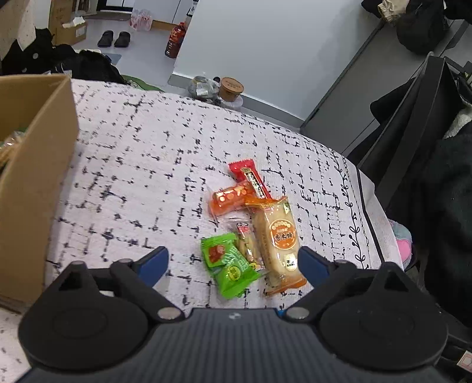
Would it be false to say the black chair at 413,141 is to the right of the green packet at 228,265 from the camera's view? Answer: no
Suppose the orange label at 275,235 stays put and the black chair at 413,141 gets nudged away from it. Seen from the camera, does the black chair at 413,141 slide left or right? Answer: right
Plotting raw top-origin pixel (x, y) centers on a standard y-up chart, which point sits nearer the chart's top, the red bar at 251,179 or the green packet at 228,265? Answer: the green packet
Treated as a south-up map, would the black chair at 413,141 lie to the north of the green packet at 228,265? Answer: no
